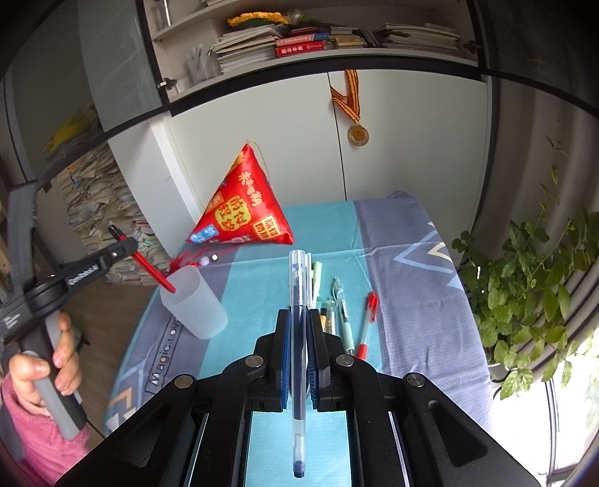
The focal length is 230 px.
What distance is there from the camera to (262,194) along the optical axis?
16.43 inches

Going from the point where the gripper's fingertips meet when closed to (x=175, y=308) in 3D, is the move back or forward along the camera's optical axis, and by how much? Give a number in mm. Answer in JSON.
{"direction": "forward", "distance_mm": 138}

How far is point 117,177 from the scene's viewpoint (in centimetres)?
74.6

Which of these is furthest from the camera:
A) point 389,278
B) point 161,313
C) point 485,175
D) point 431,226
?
point 485,175

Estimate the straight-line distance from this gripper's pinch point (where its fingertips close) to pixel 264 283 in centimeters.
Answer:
27.2

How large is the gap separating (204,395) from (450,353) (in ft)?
0.98

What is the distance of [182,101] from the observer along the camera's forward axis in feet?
1.82

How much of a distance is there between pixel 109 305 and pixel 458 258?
2.11m

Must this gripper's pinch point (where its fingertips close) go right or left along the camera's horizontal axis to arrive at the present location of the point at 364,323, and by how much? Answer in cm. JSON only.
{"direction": "right", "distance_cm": 9.2}

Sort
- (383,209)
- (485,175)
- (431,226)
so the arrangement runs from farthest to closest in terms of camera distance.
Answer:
(485,175) → (383,209) → (431,226)

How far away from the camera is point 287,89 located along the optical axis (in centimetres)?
51.8

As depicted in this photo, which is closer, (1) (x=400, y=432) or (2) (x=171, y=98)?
(1) (x=400, y=432)

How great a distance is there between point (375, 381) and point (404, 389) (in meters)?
0.01

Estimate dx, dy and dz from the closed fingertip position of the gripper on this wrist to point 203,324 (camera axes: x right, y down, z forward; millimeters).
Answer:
(-139, 64, 179)

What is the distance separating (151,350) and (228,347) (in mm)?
157

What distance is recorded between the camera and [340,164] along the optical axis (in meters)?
0.67

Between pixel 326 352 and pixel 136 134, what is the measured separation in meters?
0.83

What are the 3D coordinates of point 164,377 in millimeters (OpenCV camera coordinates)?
(-209, 191, 281)

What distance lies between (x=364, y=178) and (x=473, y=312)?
0.54 m

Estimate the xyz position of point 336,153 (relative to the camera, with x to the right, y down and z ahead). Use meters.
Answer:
(0.119, -0.310, 0.643)

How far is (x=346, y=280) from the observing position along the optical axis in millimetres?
366

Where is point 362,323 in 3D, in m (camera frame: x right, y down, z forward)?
(0.092, 0.094, 0.305)

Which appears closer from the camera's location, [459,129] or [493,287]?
[493,287]

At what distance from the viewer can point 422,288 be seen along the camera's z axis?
0.32 m

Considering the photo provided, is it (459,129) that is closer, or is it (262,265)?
(262,265)

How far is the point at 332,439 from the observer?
197 mm

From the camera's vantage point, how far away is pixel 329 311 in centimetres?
32.3
